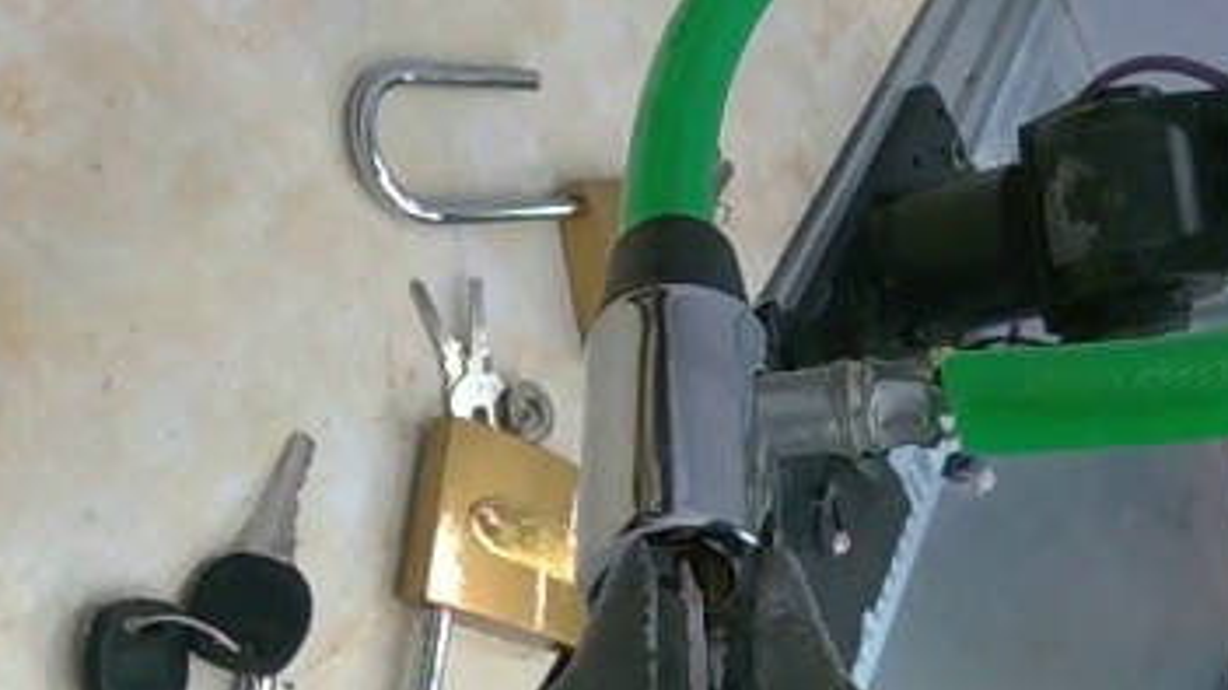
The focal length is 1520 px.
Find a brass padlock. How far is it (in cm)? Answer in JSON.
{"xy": [488, 530], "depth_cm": 40.0}
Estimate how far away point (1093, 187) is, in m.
0.533
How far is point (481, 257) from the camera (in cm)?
43.3
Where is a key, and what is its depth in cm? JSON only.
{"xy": [250, 607], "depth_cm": 33.8}
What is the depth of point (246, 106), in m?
0.371
